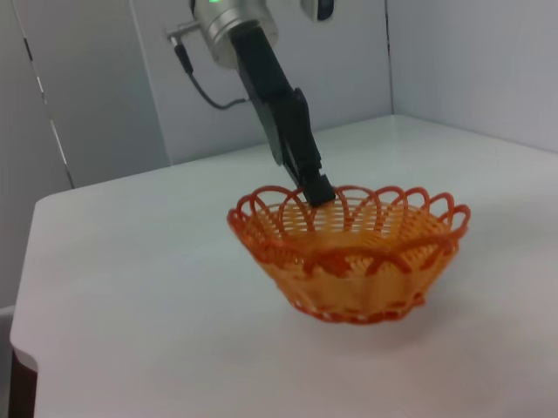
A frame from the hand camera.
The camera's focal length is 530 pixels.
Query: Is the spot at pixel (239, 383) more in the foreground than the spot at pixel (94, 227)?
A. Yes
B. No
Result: A. Yes
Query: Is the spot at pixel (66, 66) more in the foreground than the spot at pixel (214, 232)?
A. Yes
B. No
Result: B. No
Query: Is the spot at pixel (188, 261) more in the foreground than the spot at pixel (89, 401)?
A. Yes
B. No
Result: B. No
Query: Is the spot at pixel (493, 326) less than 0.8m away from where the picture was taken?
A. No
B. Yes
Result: B. Yes
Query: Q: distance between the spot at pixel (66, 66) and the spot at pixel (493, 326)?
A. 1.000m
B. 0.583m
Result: A. 1.000m
